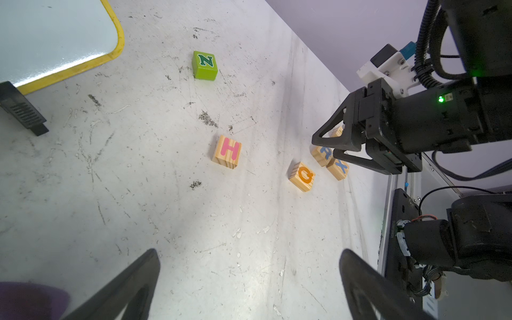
Operator: So how far away from us is the block seen at (x=203, y=60) in this picture? Round it.
Robot: The depth is 10 inches.
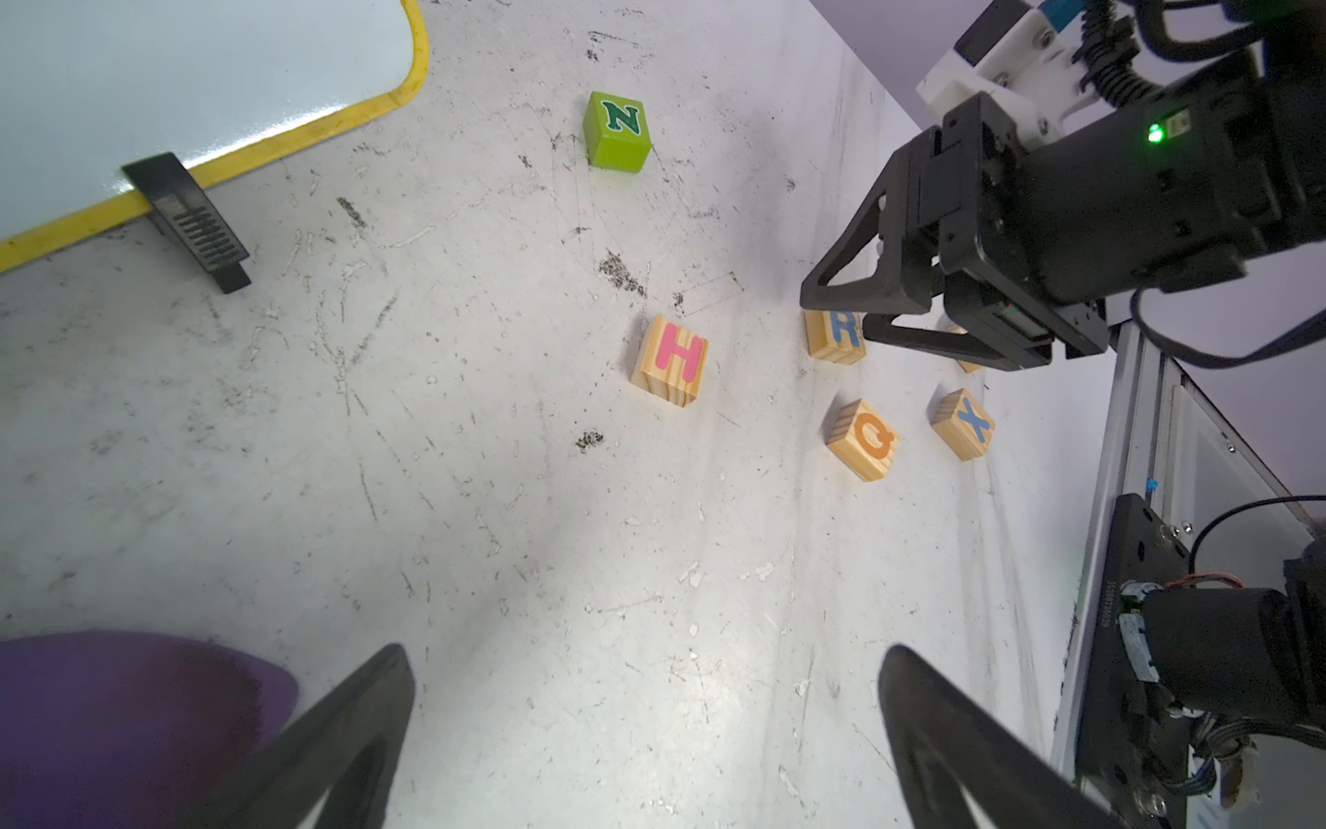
Operator: So how far away from us is the block seen at (x=674, y=352) in this picture? Round it.
Robot: The depth is 8 inches.
